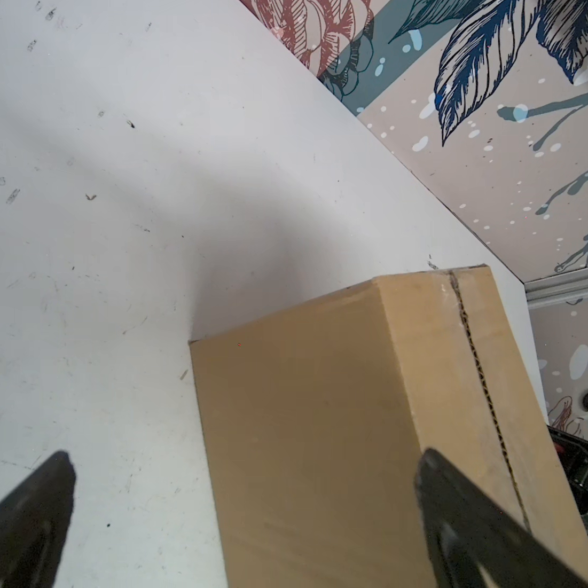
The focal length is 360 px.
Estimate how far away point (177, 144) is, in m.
0.32
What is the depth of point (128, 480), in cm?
22.0
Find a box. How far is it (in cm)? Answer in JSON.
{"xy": [385, 370], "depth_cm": 14.4}
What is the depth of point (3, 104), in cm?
24.3
